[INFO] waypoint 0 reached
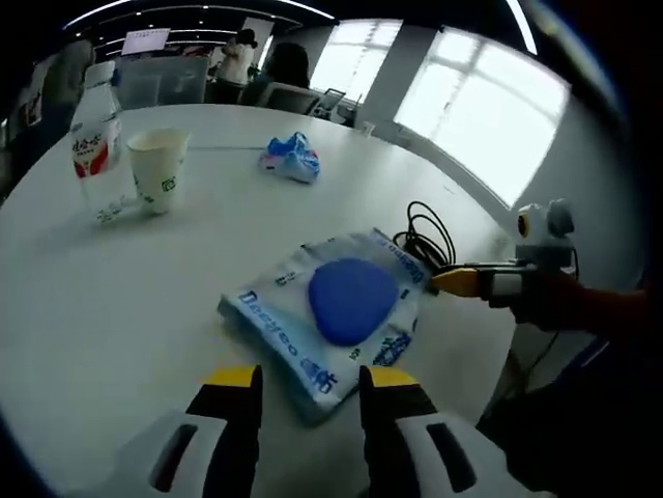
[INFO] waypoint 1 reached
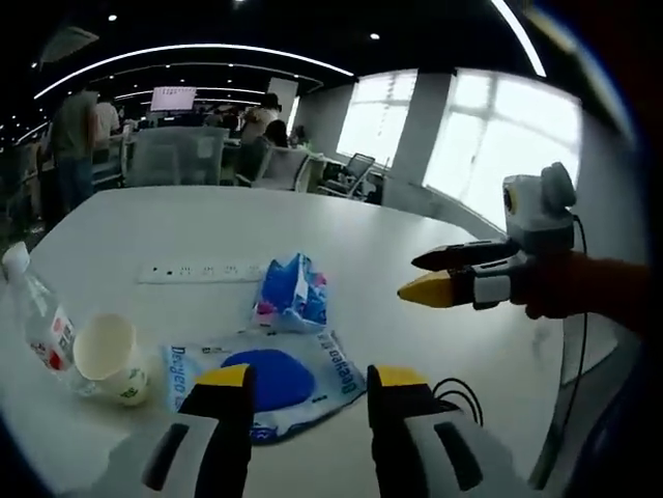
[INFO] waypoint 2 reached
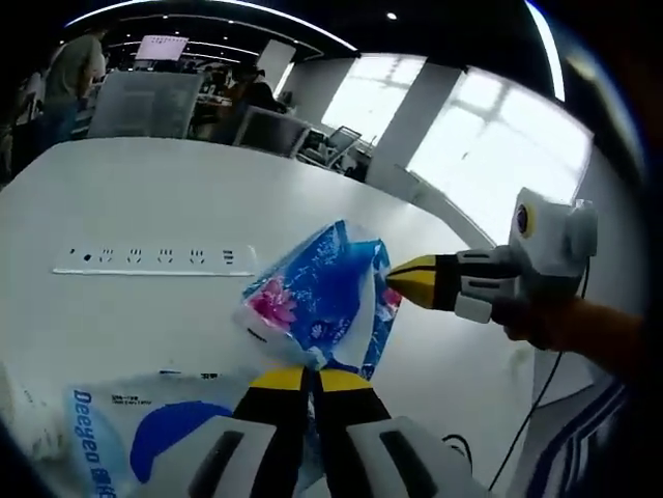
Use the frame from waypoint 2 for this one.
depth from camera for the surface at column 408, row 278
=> 16.4 centimetres
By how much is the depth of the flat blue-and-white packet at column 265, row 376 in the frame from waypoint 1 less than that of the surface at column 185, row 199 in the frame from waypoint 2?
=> 11.5 centimetres
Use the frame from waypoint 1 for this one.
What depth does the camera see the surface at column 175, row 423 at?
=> 4.8 centimetres
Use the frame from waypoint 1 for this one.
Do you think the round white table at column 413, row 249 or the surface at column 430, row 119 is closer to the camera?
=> The round white table at column 413, row 249
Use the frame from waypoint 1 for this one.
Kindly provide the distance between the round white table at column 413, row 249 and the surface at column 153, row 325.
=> 70.2 centimetres
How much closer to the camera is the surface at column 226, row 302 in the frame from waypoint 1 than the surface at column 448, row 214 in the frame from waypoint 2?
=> 172.1 centimetres
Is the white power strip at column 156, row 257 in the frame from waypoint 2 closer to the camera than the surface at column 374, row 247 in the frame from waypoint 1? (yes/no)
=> Yes
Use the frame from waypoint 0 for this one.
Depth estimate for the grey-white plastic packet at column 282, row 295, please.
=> 17.2 centimetres
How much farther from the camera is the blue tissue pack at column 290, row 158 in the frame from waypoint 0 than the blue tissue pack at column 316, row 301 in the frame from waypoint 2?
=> 20.0 centimetres
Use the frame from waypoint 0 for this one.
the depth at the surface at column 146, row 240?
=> 17.2 centimetres
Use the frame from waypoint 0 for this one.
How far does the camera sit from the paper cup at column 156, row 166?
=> 14.9 centimetres
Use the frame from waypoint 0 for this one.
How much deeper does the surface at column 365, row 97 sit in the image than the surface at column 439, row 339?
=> 251.6 centimetres
